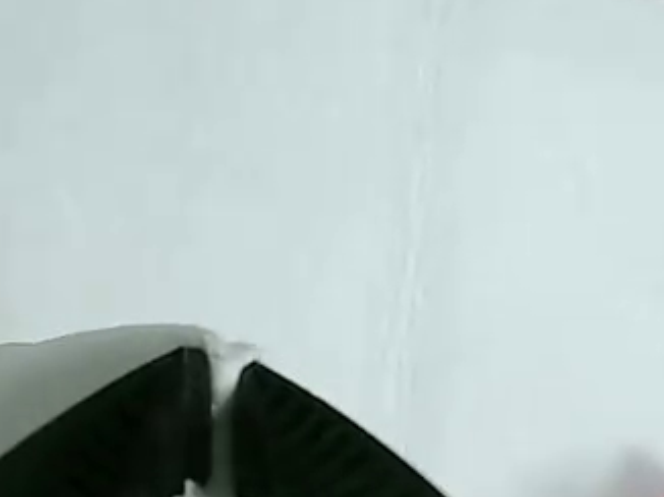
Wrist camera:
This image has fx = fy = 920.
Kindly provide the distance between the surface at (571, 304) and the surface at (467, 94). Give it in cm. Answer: It's about 9.1 cm.
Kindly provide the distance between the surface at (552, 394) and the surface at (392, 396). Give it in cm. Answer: It's about 5.9 cm.
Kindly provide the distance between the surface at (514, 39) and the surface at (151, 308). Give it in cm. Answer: It's about 18.4 cm.
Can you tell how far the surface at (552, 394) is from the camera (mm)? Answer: The camera is 349 mm from the surface at (552, 394).
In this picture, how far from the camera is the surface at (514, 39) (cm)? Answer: It's roughly 38.6 cm from the lens.
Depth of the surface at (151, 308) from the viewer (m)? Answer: Roughly 0.330 m from the viewpoint.
